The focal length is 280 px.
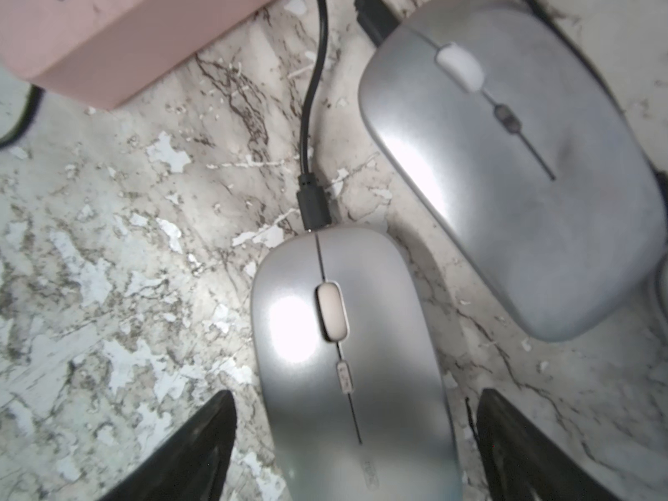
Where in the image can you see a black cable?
(312, 203)

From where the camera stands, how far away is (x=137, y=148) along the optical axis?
0.359ft

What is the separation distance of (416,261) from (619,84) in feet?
0.299

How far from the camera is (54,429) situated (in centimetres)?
12.1

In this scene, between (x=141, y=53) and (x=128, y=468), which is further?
(x=128, y=468)

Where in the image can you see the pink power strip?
(119,39)

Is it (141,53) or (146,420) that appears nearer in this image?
(141,53)

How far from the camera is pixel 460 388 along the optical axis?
0.105 metres

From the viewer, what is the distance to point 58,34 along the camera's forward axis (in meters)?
0.081

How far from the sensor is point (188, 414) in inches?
4.53

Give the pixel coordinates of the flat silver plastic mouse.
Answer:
(349, 368)

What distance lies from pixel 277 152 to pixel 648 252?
12.5 centimetres

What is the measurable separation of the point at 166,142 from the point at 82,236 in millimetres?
48

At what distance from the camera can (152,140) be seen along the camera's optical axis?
0.109 meters

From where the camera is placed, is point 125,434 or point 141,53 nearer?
point 141,53

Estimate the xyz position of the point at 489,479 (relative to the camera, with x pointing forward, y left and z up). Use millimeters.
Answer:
(89, -51, -69)

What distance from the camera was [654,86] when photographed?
9.1 centimetres

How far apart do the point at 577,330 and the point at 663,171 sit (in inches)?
2.43

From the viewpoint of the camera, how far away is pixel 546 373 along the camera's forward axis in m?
0.102

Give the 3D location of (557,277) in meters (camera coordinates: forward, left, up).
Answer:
(0.081, -0.067, -0.007)
